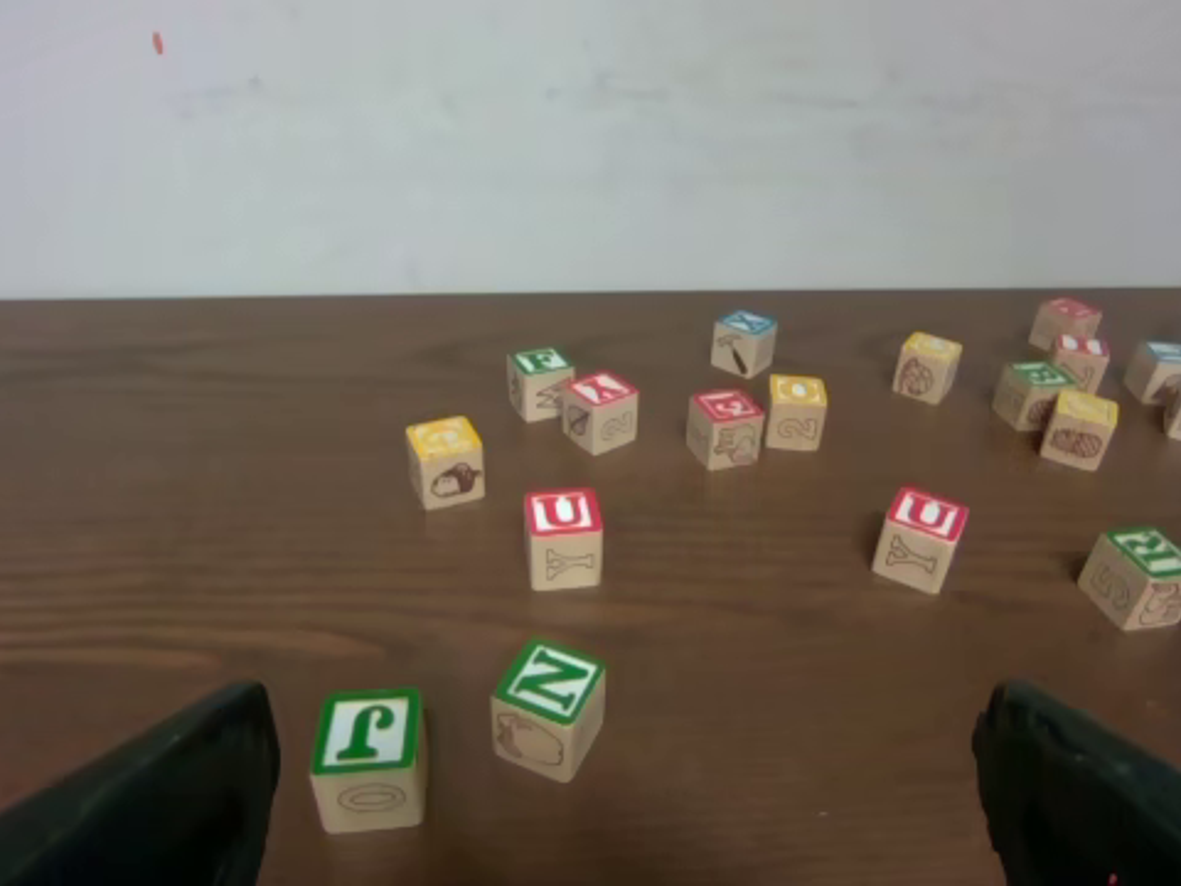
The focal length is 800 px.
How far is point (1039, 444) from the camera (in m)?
0.456
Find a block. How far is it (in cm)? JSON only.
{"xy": [547, 705], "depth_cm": 25.4}
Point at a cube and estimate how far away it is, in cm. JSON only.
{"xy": [1142, 577], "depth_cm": 32.0}
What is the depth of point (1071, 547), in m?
0.378
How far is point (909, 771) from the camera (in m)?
0.274
